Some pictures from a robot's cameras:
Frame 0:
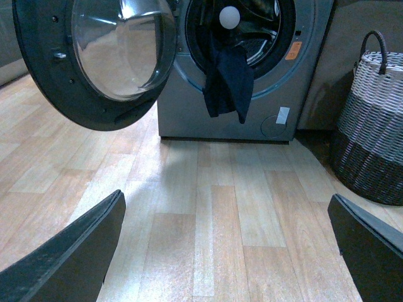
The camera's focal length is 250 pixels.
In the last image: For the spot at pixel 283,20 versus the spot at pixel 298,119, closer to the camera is the spot at pixel 283,20.
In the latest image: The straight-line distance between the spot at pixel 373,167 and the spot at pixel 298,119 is 35.4 cm.
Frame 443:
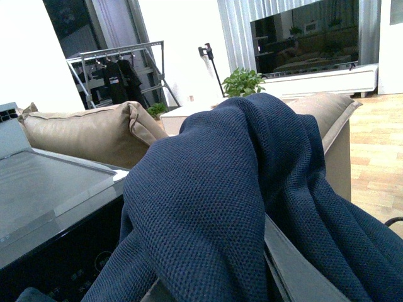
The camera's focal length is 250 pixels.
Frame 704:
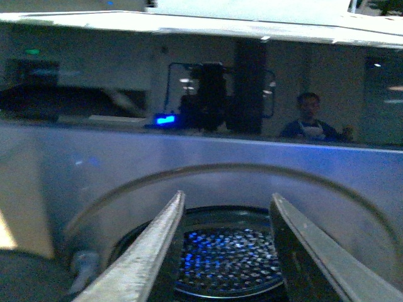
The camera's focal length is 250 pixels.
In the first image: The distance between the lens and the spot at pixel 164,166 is 100.0 cm.
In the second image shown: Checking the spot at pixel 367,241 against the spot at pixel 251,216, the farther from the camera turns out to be the spot at pixel 367,241.
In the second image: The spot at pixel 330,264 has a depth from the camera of 8.1 cm.
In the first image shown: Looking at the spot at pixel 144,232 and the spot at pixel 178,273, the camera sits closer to the spot at pixel 178,273.
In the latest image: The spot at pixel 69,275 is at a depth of 34.4 cm.
